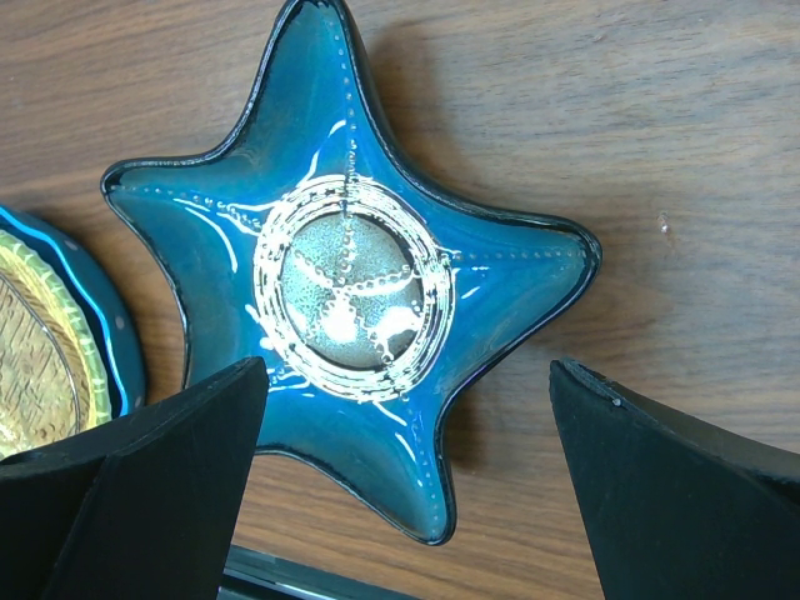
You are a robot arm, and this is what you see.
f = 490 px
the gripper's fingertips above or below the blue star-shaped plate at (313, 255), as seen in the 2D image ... Below.
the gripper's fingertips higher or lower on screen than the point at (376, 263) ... Lower.
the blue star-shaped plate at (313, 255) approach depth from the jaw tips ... 84 mm.
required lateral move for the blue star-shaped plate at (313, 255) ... Left.
